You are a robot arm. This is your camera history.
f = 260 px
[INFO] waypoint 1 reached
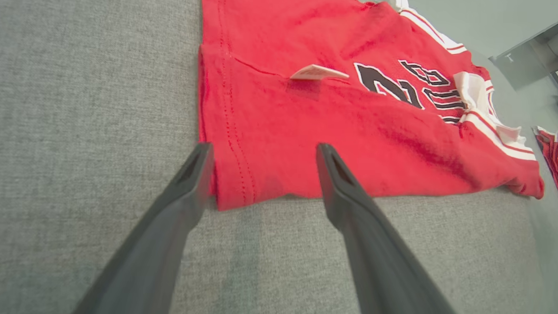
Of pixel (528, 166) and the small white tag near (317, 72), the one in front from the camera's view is the small white tag near (317, 72).
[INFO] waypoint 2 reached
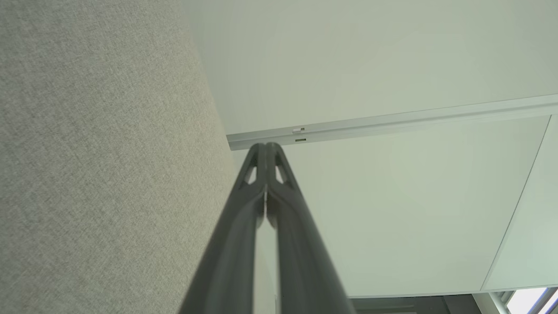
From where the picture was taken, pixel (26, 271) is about 124 mm away.
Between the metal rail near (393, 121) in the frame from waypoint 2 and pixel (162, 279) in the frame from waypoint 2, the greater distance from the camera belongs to the metal rail near (393, 121) in the frame from waypoint 2.
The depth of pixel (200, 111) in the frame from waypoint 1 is 138 mm.
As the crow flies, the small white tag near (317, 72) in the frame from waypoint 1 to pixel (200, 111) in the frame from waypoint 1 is 85 mm.
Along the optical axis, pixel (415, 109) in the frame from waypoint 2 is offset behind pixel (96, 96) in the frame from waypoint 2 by 552 mm.
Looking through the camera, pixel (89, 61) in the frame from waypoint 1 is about 118 mm away.
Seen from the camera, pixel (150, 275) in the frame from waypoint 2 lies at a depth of 219 mm.
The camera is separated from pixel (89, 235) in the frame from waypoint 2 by 162 mm.
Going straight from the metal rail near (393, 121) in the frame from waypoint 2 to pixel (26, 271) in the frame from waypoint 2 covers 794 mm.
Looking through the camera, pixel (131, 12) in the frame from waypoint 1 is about 139 mm away.
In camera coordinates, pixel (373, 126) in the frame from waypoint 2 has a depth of 766 mm.
